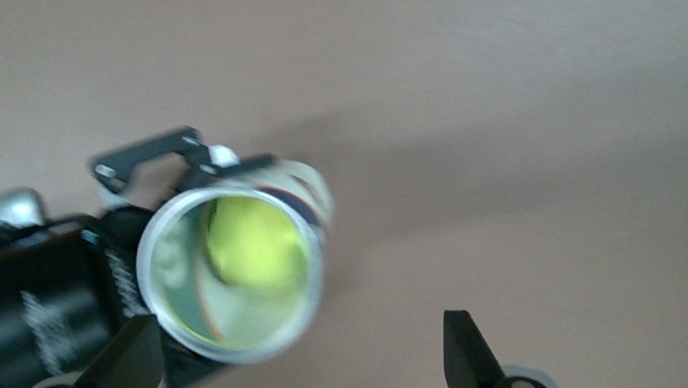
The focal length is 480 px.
Estimate how far the tennis ball sits to the left or right of the gripper tips. I need it in inches. Roughly is fine. Format: JSON Count right as positive.
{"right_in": -1}
fingertips to the tennis ball, forward component along the tool axis only? I need it in inches. Roughly is fine. Format: JSON
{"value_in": 3}
